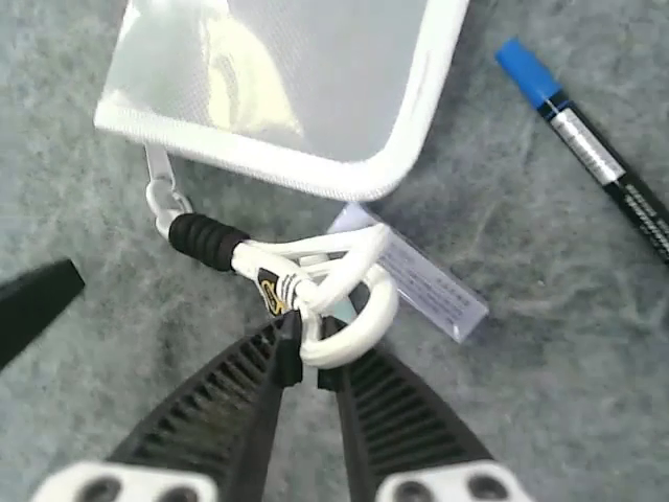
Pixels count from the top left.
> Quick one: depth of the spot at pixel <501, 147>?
0.17 m
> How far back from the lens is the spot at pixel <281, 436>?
0.18 m
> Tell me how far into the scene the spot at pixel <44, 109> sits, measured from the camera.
0.22 m
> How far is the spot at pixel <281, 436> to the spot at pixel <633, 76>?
0.18 m
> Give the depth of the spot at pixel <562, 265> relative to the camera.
0.16 m
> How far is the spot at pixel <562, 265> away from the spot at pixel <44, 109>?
0.23 m
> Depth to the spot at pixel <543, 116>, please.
0.17 m
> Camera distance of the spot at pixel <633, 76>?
0.16 m
